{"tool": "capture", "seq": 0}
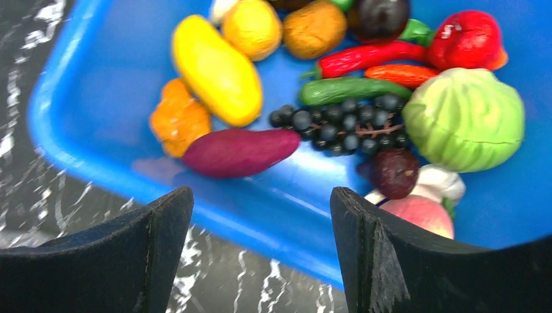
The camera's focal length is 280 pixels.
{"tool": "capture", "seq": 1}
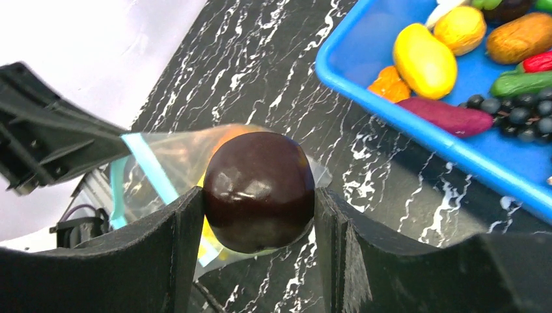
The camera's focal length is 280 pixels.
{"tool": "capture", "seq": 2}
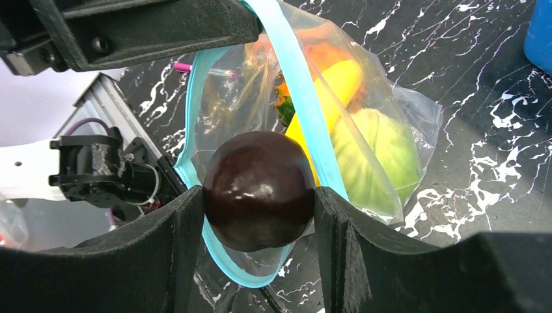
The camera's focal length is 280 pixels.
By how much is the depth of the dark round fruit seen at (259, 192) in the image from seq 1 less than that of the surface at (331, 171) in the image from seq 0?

18.9cm

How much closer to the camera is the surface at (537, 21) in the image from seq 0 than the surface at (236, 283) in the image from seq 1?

19.8cm

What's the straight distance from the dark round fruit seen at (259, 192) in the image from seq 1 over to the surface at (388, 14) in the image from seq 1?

Approx. 36.6cm

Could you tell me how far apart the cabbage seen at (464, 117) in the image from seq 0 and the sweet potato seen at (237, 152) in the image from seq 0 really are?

Approx. 19.4cm

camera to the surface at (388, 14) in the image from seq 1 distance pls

Approx. 38.0cm

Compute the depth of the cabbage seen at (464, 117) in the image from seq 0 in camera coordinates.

Approx. 22.7cm

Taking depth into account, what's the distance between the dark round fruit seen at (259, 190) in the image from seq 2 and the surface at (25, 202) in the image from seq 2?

Approx. 72.2cm

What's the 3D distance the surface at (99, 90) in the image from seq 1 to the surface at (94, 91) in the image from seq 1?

Approx. 1.0cm

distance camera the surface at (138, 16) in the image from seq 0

Approx. 22.8cm

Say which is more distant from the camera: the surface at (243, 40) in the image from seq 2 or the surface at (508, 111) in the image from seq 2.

The surface at (508, 111) in the image from seq 2

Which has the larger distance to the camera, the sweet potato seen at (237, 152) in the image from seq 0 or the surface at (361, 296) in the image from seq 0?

The sweet potato seen at (237, 152) in the image from seq 0

